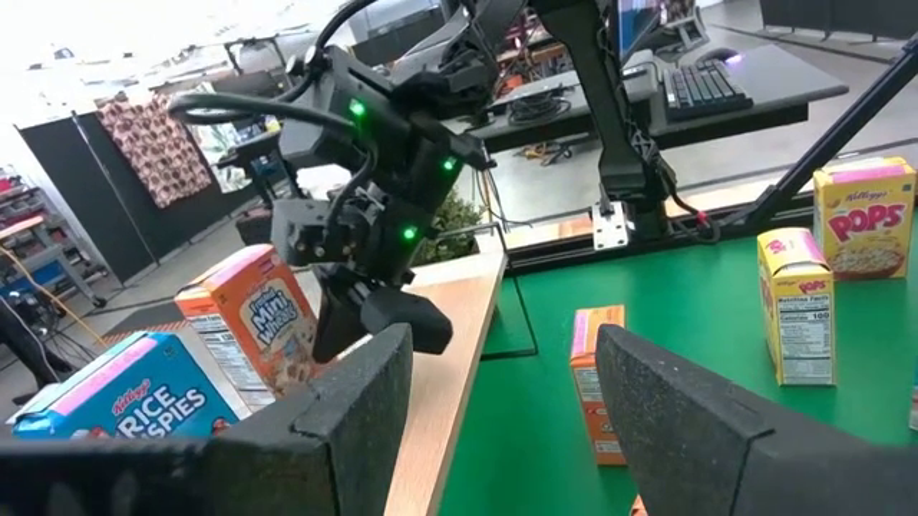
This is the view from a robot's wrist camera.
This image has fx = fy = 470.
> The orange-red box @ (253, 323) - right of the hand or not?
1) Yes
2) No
2
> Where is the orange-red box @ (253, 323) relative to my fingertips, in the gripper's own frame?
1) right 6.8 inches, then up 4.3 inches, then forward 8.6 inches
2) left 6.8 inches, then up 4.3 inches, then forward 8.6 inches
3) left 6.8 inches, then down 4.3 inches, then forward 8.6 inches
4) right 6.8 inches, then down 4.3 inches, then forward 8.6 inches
3
